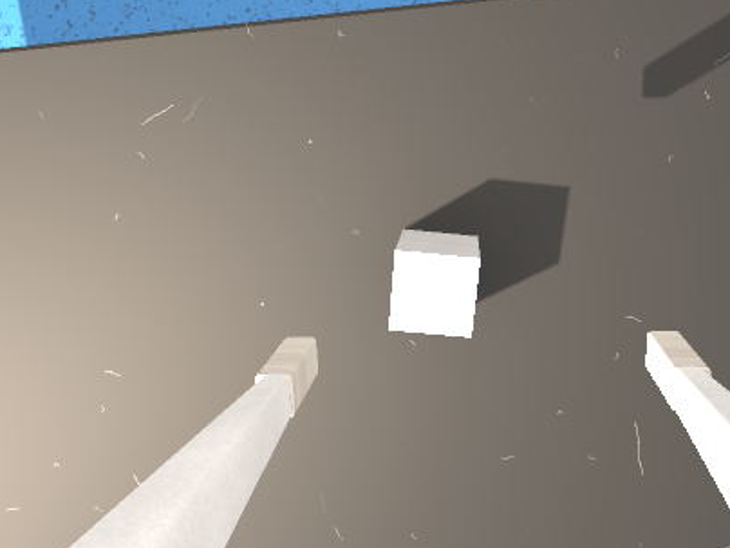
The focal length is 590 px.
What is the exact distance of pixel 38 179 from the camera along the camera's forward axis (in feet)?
0.92

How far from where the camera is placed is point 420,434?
29.3cm

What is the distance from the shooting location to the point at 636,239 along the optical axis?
0.24 metres

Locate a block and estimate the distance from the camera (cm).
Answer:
(434, 283), 23.2 cm

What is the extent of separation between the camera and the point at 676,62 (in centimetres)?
21.9

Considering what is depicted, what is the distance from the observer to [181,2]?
91.4 cm

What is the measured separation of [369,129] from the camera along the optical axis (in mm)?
249

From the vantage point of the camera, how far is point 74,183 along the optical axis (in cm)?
27.8

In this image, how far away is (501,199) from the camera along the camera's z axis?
250 mm
